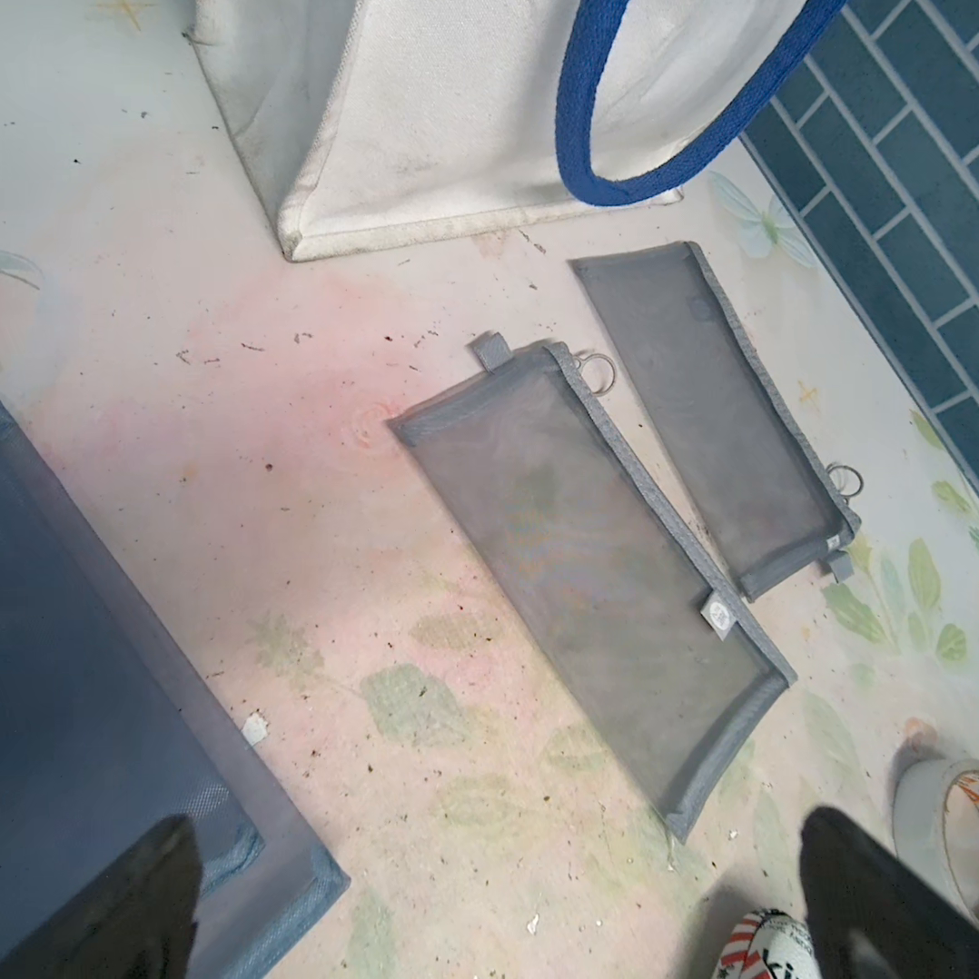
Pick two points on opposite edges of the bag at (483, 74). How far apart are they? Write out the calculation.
Physical size ≈ 31.7 cm
Opposite edges: (205, 74), (786, 74)
Size in pixels = 786 − 205 = 581 px
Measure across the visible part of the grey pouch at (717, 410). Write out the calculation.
Physical size ≈ 22.5 cm
Opposite edges: (628, 254), (805, 565)
Size in pixels = √((805 − 628)² + (565 − 254)²) = 358 px
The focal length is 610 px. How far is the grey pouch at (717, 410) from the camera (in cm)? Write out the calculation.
Distance = focal length × physical size / size in pixels = 610 × 22.5 / 358 = 38.3 cm
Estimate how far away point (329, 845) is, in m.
0.236
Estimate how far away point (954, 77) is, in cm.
49.1
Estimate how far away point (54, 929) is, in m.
0.071
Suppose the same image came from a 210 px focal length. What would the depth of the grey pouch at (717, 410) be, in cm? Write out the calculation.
Distance = focal length × physical size / size in pixels = 210 × 22.5 / 358 = 13.2 cm
